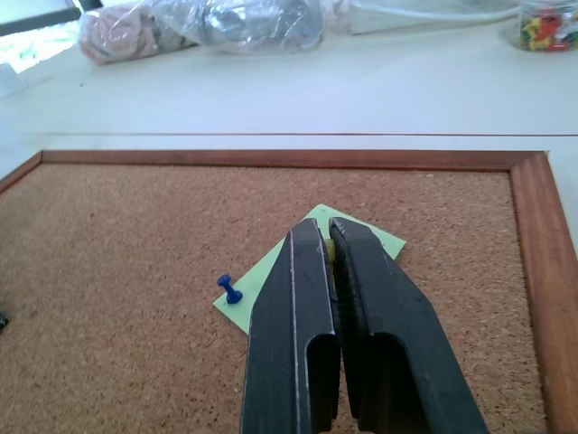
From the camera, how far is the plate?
Not in frame
Locate the blue pushpin with one point.
(x=230, y=290)
